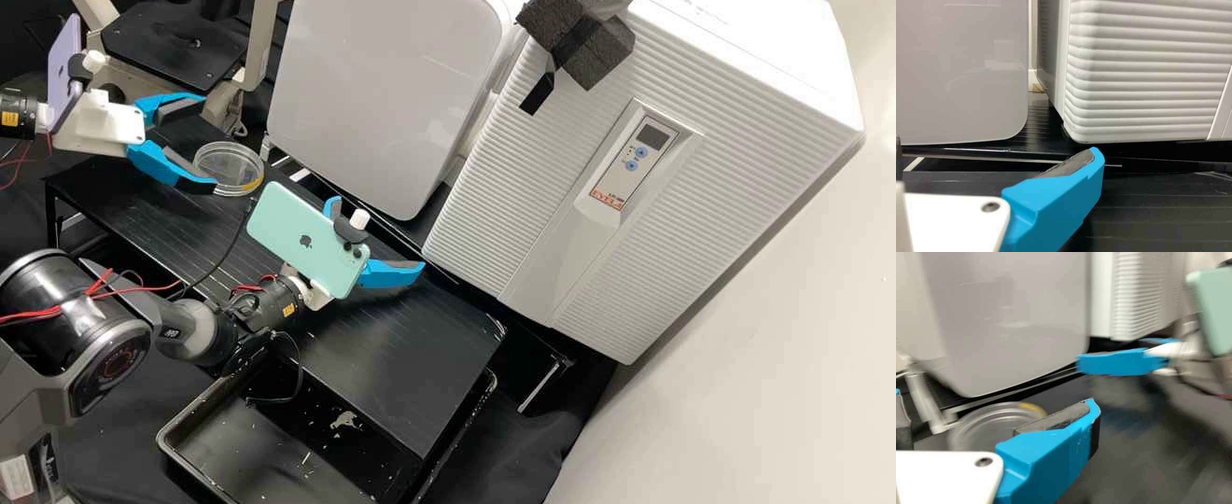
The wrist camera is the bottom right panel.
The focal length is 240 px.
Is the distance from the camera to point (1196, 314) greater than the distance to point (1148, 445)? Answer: no
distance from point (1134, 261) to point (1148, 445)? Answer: Roughly 12.7 inches in a straight line.
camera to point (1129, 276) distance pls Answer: Its depth is about 16.9 inches.
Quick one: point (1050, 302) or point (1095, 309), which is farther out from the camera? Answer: It would be point (1095, 309).
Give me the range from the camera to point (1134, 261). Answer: It's roughly 16.4 inches from the lens.
